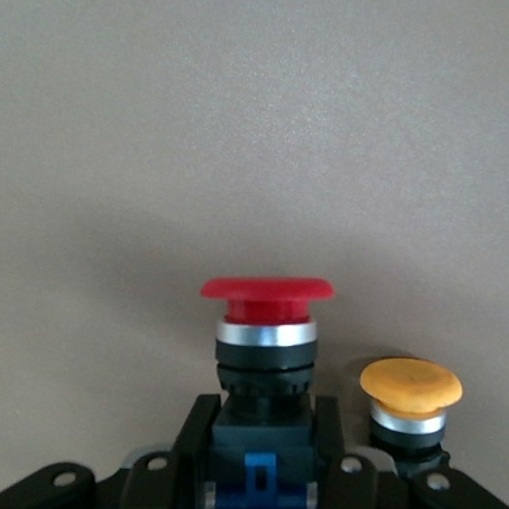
Q: Quick check: the yellow-orange cap at (414, 386) wider than 7.1 cm?
A: no
Q: Estimate the camera's range to the yellow-orange cap at (414, 386).
A: 18.9 cm
